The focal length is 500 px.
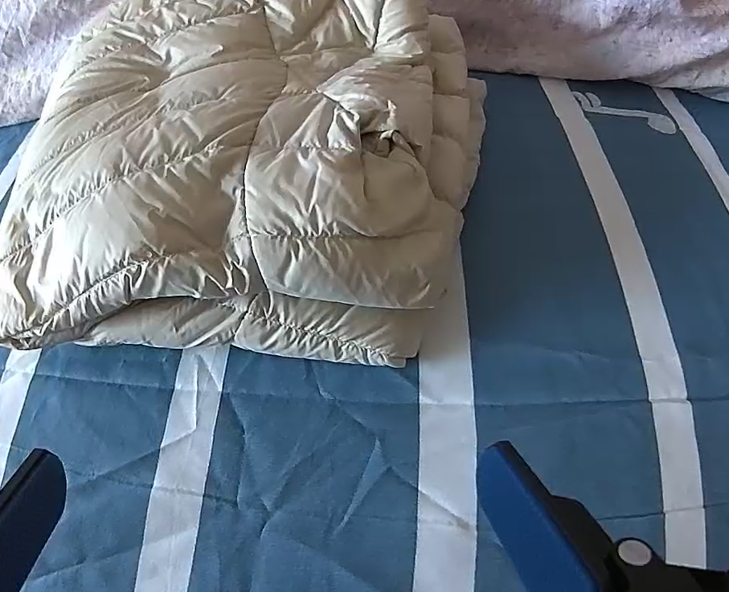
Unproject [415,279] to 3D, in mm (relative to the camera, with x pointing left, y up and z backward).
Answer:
(-23, 7, -222)

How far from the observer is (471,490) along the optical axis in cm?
21.6

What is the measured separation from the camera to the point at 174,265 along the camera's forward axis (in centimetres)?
20.4

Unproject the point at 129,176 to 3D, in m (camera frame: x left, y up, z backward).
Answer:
(0.110, 0.058, -0.213)

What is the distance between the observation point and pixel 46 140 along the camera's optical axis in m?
0.25

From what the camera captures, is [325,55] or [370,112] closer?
[370,112]

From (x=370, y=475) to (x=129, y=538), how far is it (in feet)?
0.41

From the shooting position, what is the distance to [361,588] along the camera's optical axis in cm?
19.3

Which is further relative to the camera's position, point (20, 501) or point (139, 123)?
point (139, 123)

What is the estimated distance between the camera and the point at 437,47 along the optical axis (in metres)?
0.31

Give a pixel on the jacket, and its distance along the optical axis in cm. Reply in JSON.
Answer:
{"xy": [240, 205], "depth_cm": 21.1}

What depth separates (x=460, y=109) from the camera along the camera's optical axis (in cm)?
28.6

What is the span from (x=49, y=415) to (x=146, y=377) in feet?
0.22

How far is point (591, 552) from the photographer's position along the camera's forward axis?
72mm

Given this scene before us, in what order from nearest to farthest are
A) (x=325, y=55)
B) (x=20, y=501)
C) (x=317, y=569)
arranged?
(x=20, y=501), (x=317, y=569), (x=325, y=55)

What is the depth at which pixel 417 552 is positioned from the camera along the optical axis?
0.20m

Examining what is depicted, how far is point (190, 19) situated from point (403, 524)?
325mm

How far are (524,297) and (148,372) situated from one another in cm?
21.6
